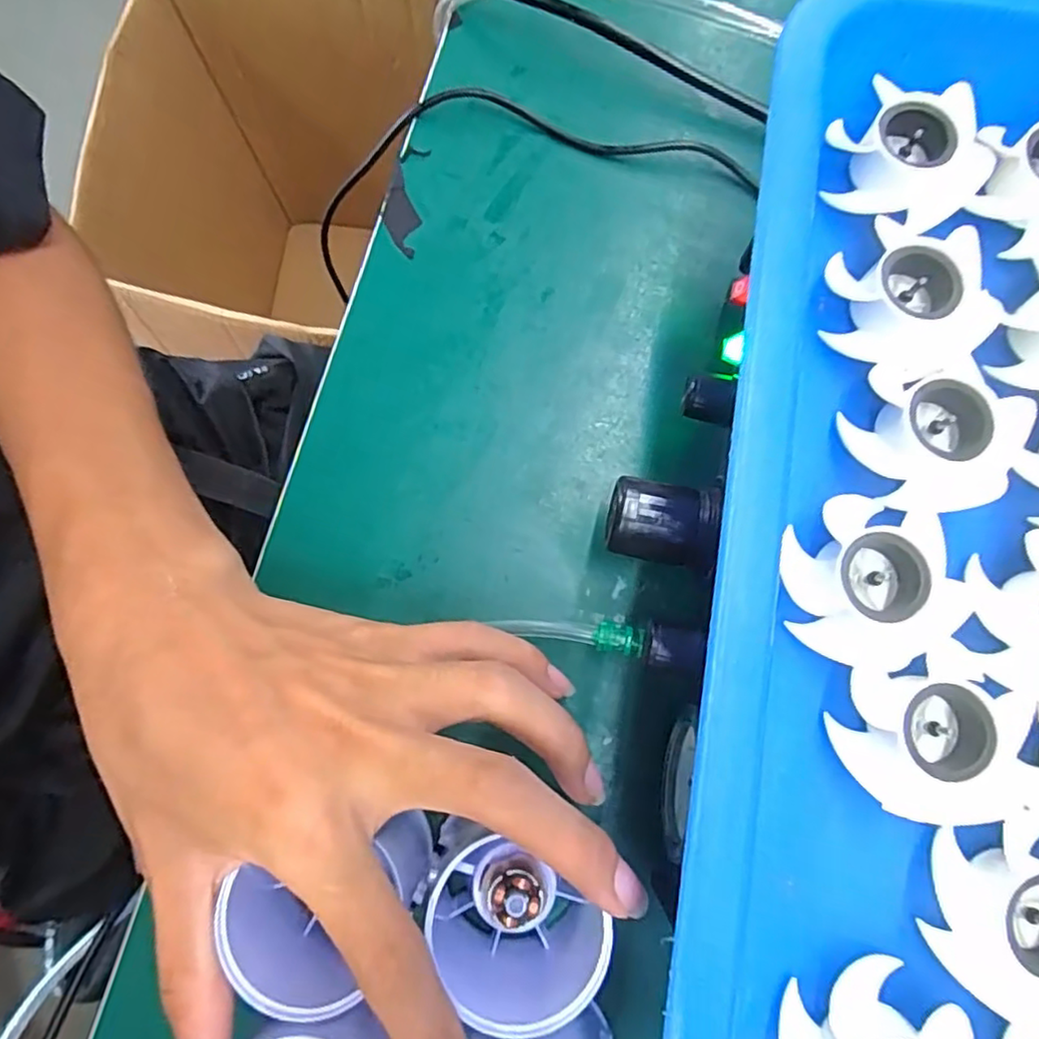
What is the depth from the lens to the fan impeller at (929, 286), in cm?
18.0
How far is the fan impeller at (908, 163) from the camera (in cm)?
18.8
